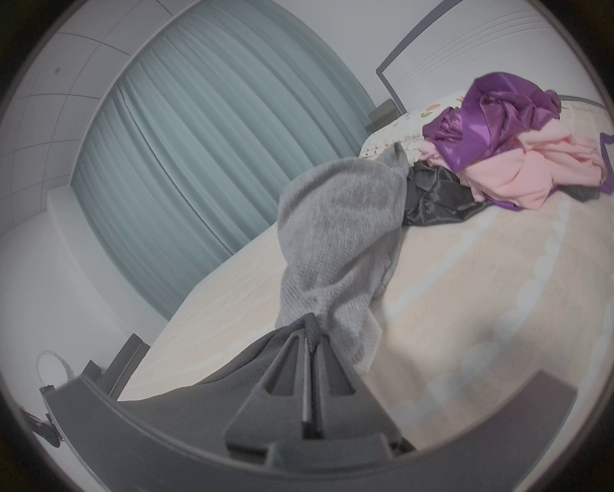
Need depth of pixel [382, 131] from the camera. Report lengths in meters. Estimated at 0.658 meters.
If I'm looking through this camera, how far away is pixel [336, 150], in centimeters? Close to 119.7 centimeters.
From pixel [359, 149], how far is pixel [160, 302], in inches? Straight line: 111.9 inches.
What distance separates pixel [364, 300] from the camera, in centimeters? 12.1 centimeters.
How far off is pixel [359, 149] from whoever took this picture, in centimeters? It's about 123.3 centimeters away.
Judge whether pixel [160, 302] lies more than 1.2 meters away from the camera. Yep.
